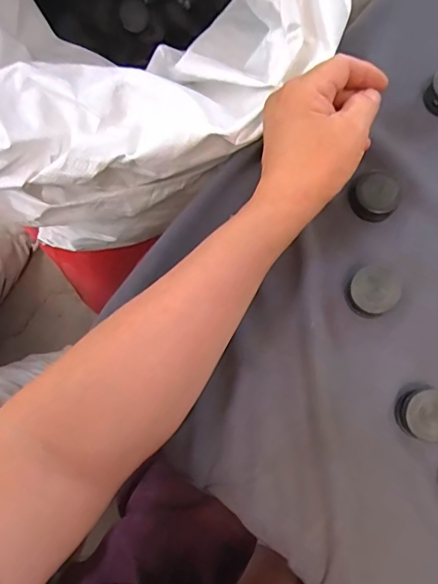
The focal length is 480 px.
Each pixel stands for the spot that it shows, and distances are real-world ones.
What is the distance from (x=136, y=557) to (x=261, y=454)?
158mm

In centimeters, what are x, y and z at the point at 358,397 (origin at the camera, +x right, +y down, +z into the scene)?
(9.2, 7.1, 32.2)

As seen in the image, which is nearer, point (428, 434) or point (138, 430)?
point (138, 430)

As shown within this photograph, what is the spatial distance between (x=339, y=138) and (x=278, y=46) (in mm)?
115

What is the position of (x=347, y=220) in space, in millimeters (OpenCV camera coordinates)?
(93, -52, 358)

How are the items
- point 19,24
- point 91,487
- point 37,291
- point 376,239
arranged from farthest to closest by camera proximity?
point 37,291 > point 19,24 > point 376,239 > point 91,487

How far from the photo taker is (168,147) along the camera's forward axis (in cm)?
36.2

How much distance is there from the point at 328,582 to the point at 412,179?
0.287 m

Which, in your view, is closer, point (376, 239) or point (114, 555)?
point (376, 239)

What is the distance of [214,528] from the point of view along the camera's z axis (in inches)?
13.91

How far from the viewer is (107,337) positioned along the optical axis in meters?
0.289

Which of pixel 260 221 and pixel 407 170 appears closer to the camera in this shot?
pixel 260 221

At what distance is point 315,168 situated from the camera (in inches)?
11.87

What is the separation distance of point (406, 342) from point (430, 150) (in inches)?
5.94

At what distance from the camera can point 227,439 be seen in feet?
1.044

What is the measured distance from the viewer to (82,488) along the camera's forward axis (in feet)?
0.872

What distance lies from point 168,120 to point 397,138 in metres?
0.175

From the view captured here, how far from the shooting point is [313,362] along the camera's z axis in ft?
1.065

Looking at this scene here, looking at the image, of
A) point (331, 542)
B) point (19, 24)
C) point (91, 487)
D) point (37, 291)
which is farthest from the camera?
point (37, 291)

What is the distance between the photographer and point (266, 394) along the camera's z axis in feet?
1.067

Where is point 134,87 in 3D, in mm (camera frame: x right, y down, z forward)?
(-65, -153, 365)

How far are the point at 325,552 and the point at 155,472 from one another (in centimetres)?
14.4

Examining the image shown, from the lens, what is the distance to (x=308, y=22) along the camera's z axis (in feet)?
1.244
